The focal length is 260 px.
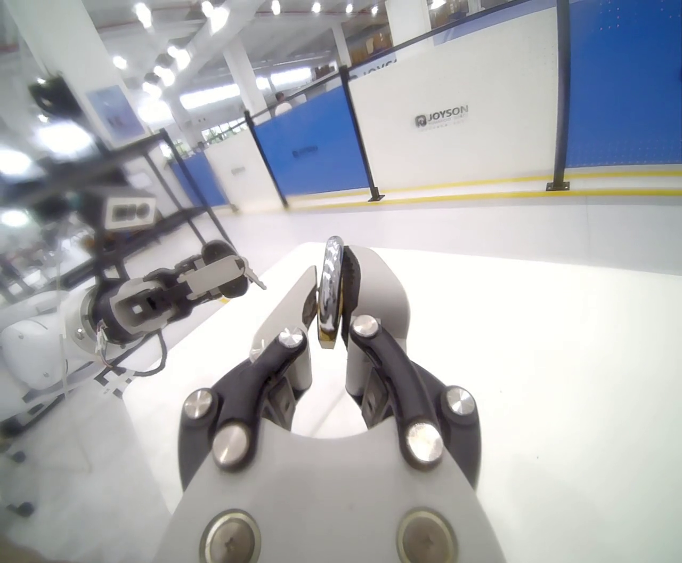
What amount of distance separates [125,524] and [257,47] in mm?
6635

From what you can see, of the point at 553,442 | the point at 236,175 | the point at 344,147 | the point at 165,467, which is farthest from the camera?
the point at 236,175

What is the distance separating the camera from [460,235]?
1645mm

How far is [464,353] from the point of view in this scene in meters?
0.345

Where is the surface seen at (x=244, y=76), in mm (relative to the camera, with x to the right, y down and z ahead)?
(-1821, -3675, 4668)

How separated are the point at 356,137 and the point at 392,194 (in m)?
0.641

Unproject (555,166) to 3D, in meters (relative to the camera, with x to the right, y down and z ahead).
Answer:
(1.436, -0.704, 1.656)

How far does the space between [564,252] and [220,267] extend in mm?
1562

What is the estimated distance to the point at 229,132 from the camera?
3.167 metres

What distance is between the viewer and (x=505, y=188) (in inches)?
73.52

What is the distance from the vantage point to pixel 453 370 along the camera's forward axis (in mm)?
332

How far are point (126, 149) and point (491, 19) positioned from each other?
2.038 m

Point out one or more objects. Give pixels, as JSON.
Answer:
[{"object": "small silver key", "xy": [257, 280]}]

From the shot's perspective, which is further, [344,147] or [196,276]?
[344,147]

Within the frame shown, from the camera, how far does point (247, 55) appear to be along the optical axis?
4516 millimetres

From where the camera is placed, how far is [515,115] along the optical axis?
162.9cm

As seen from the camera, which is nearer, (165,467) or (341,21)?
(165,467)

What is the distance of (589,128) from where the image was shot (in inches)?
56.40
